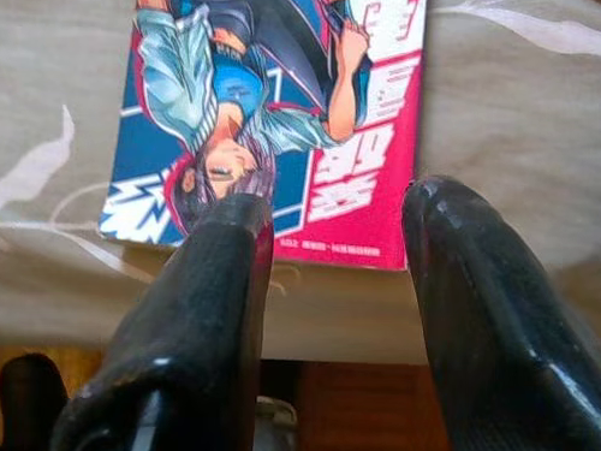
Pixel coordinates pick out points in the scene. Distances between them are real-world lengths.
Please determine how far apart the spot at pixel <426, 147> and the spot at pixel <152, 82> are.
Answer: ~0.14 m
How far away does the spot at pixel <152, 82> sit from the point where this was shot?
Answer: Depth: 0.24 m.
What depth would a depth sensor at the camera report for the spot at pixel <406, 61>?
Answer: 0.24 m, roughly.
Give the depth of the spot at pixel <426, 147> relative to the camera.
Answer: The spot at pixel <426, 147> sits about 0.24 m away.
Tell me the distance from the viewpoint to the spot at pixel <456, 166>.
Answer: Looks like 0.23 m.
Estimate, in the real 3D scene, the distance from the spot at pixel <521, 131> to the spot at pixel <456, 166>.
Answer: About 0.04 m apart.
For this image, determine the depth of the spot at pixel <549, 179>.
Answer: The camera is 0.23 m from the spot at pixel <549, 179>.
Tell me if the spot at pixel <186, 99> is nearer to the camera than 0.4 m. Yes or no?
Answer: yes
